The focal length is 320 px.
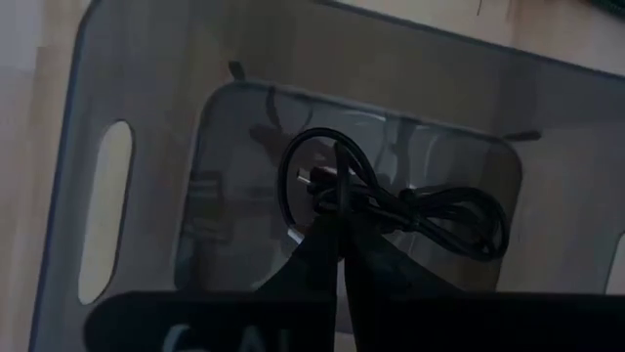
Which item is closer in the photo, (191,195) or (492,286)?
(191,195)

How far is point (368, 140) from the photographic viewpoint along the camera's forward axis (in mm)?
167

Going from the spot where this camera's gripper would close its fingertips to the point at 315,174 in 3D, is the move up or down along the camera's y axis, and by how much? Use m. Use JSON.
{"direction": "up", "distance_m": 0.021}

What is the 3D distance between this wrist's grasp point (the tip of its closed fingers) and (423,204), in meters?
0.069

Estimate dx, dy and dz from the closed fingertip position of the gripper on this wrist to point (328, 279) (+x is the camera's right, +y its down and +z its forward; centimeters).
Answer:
(-0.7, 0.1, -4.6)

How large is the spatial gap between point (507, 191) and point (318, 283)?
0.521 ft

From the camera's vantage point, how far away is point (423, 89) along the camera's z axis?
16.8cm

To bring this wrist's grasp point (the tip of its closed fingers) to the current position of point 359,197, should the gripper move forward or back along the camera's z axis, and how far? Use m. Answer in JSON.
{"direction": "forward", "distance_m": 0.035}

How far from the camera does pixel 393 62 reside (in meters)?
0.165

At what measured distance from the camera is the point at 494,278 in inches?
7.20

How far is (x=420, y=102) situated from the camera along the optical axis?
0.168 metres

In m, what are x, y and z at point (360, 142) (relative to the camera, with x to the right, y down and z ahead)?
(0.024, -0.019, 0.167)

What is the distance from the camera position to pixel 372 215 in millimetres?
148

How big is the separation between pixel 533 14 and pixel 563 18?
0.059 feet

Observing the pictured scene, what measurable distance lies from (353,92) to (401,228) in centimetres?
7.3

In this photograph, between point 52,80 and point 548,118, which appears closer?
point 52,80

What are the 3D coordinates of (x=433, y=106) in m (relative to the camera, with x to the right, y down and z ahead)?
(0.064, -0.039, 0.169)

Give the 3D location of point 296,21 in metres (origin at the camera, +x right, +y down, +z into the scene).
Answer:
(-0.009, -0.080, 0.159)

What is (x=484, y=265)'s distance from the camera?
0.182 metres

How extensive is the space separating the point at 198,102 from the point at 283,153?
0.161 ft

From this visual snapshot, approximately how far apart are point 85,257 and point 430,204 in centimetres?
17.8

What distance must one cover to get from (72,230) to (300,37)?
15.0 centimetres

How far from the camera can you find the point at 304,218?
0.167 metres

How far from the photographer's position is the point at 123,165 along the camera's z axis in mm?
156
